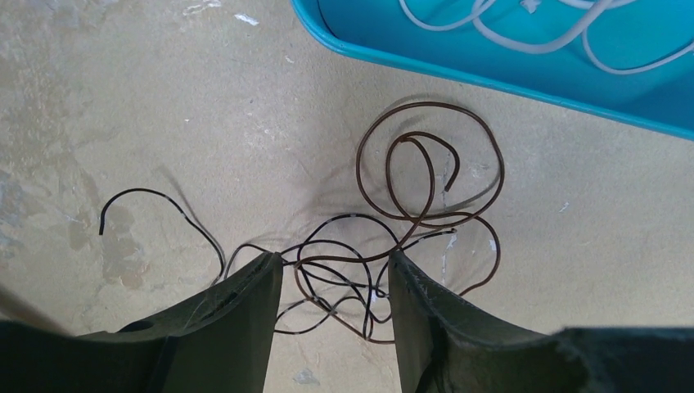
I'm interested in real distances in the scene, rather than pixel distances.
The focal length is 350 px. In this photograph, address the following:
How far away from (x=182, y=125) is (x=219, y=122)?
1.9 cm

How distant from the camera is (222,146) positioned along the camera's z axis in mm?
170

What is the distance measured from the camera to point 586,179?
0.16m

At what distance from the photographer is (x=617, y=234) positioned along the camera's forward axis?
17.4cm

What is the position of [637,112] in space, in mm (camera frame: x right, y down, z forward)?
(120, -37, 146)

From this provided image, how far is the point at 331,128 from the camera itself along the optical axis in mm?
162

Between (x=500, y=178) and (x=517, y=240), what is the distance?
38 mm

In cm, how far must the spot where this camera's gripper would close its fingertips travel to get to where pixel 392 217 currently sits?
4.5

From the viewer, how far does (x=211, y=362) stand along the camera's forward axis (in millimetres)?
73

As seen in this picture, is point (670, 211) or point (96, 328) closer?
point (670, 211)

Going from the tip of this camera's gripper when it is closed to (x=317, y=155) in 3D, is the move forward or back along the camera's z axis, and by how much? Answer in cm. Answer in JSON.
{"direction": "forward", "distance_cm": 2.0}

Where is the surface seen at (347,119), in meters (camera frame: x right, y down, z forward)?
(-0.002, -0.037, 0.160)

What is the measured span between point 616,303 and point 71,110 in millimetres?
299

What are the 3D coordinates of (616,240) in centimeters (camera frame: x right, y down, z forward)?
(13.3, 2.0, 17.5)

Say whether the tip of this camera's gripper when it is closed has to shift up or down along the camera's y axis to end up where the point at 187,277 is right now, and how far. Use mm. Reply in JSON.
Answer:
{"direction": "down", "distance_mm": 21}

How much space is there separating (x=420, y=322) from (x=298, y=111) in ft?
0.36

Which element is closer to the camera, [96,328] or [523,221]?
[523,221]

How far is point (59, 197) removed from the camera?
0.19 m

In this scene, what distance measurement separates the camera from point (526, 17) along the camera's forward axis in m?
0.14

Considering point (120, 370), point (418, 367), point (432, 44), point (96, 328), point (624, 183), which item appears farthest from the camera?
point (96, 328)

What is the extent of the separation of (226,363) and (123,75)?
14.4cm

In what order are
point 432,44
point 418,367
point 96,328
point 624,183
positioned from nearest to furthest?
point 418,367 < point 432,44 < point 624,183 < point 96,328

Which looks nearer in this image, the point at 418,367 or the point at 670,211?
the point at 418,367

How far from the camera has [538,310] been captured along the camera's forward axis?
197 millimetres

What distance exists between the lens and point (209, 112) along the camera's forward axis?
0.16 m

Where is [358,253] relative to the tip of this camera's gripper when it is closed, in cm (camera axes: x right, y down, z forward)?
(1.1, 0.4, 4.2)

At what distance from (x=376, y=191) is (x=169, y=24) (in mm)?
117
